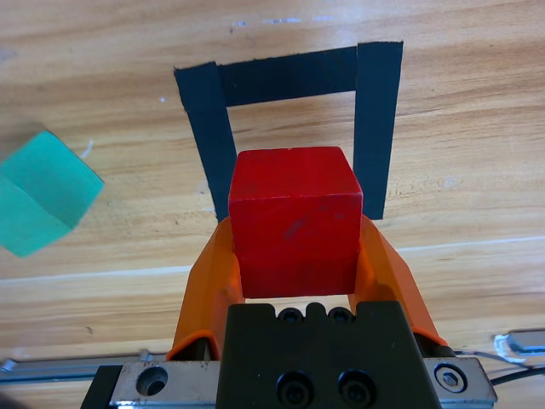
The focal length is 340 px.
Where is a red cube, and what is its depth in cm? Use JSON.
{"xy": [294, 221], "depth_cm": 10.4}
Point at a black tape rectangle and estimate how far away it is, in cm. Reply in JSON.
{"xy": [376, 128], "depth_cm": 16.9}
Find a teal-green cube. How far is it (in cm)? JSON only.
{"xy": [43, 192], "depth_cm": 15.3}
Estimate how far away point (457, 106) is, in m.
0.16
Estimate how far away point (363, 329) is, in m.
0.07
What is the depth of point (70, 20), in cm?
13.9
